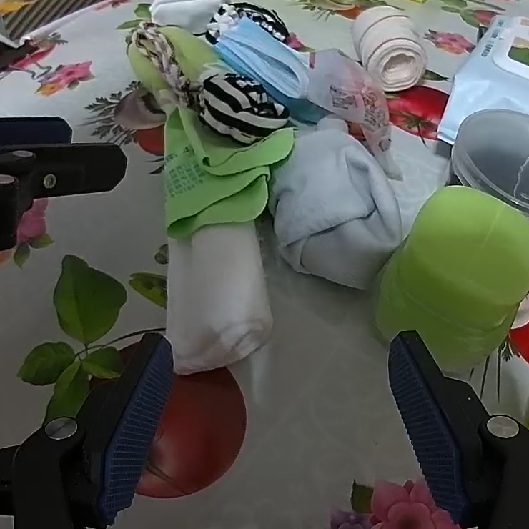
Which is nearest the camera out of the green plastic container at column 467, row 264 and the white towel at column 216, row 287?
the green plastic container

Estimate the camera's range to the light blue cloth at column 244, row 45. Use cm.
roughly 25.6 centimetres

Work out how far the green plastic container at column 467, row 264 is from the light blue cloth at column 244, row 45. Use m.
roughly 0.193 metres

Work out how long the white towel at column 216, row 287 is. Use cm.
roughly 5.7 centimetres

